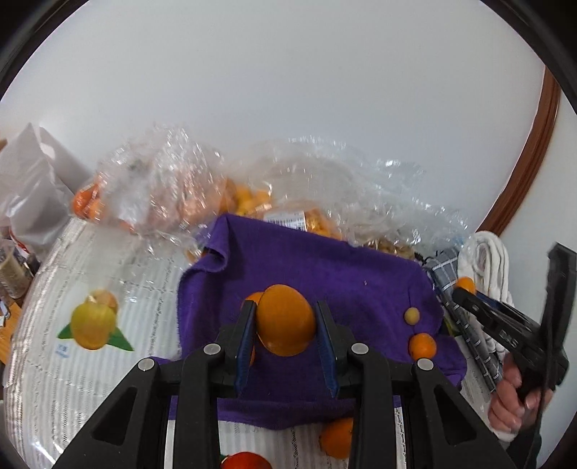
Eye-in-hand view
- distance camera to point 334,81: 25.3 centimetres
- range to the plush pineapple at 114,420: Not visible
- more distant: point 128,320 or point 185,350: Point 128,320
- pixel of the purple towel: 325,267
